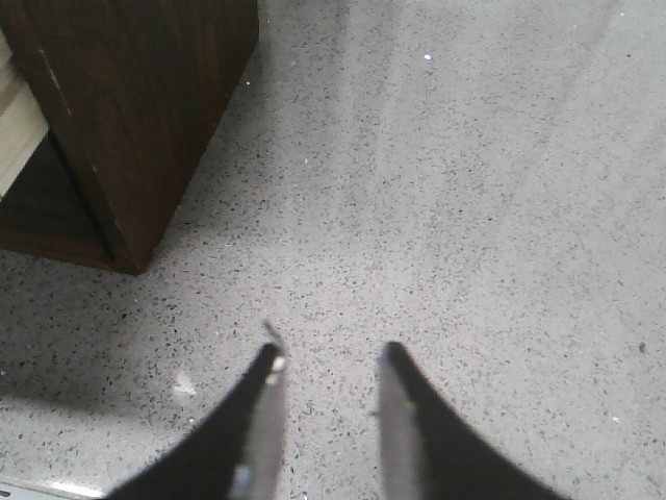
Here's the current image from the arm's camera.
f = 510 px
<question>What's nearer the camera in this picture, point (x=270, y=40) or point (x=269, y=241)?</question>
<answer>point (x=269, y=241)</answer>
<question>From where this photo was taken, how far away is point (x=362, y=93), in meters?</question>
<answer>0.421</answer>
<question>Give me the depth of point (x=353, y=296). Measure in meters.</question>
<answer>0.307</answer>
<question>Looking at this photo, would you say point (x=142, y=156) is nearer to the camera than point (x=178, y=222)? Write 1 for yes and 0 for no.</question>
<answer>1</answer>
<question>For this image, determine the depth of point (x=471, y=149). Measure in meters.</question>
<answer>0.389</answer>
